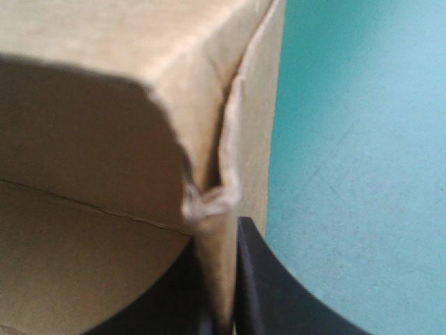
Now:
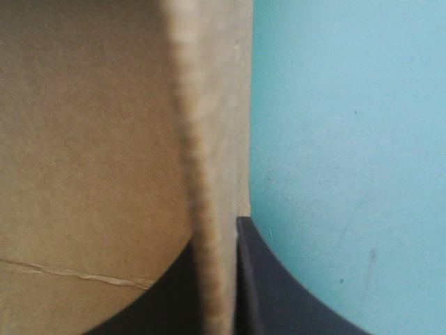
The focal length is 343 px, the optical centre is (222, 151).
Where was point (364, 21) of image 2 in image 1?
out of view
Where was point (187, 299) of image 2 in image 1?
on the gripper
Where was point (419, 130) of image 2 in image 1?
out of view
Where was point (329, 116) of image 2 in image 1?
out of view
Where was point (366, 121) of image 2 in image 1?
out of view
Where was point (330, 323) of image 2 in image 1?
on the gripper
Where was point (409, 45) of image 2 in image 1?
out of view
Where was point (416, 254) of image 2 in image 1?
out of view
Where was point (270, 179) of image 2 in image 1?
[441, 189]
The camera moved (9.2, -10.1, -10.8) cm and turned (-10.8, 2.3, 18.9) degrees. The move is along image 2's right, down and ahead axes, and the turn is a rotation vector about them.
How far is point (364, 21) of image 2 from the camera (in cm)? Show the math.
Same point in image 1: out of view, so can't triangulate
Depth ≈ 40.7 cm
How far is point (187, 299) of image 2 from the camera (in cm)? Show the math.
Same point in image 1: it moves with the camera, so can't triangulate
Depth ≈ 7.2 cm
